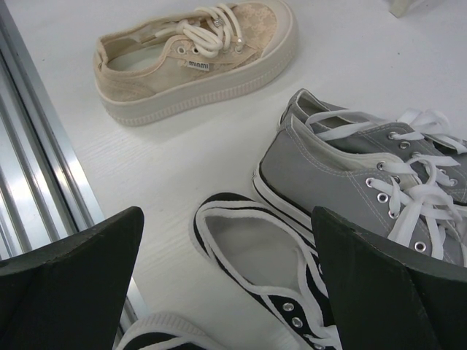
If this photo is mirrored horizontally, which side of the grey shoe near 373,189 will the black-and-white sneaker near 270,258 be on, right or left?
Right
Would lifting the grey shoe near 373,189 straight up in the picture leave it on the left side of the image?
No
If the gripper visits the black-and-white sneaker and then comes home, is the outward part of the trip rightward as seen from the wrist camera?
Yes
